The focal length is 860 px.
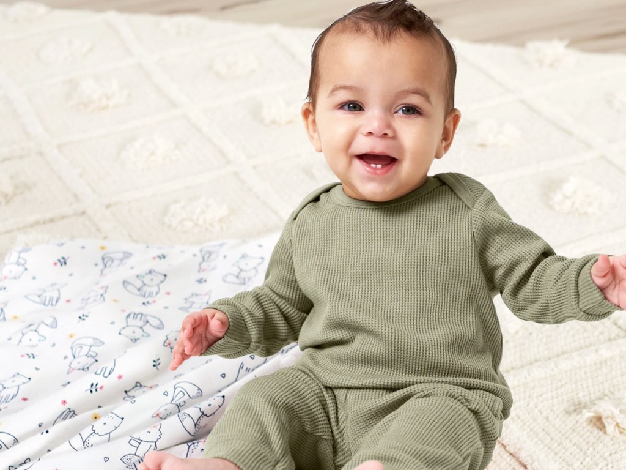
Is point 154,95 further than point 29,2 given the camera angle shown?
No

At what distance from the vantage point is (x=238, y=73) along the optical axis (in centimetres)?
222

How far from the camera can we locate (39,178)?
73.4 inches

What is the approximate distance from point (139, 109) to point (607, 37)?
130cm

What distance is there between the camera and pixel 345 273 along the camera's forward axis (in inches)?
38.3

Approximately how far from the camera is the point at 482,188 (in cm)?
98

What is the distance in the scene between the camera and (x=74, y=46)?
2.37m

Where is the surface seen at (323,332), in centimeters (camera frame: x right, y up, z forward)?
(1, -11, 98)

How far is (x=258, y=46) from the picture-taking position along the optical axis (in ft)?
7.73

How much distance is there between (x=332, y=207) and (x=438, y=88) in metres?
0.19

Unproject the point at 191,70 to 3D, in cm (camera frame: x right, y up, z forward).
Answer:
(-32, 43, 224)

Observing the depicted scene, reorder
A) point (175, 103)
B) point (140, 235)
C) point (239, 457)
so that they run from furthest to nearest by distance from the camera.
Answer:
point (175, 103) → point (140, 235) → point (239, 457)

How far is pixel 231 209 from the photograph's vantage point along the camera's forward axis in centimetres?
175

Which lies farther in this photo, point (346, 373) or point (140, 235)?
point (140, 235)

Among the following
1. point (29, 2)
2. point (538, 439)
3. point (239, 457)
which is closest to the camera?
point (239, 457)

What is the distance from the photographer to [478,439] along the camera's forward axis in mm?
900

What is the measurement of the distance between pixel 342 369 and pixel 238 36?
5.36 feet

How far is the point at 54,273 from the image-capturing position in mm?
1436

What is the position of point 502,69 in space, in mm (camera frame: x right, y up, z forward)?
(483, 422, 2189)

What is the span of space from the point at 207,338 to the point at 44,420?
0.30 metres

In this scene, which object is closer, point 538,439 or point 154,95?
point 538,439

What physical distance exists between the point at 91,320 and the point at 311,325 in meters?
0.43

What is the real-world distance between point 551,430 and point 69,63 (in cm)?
165
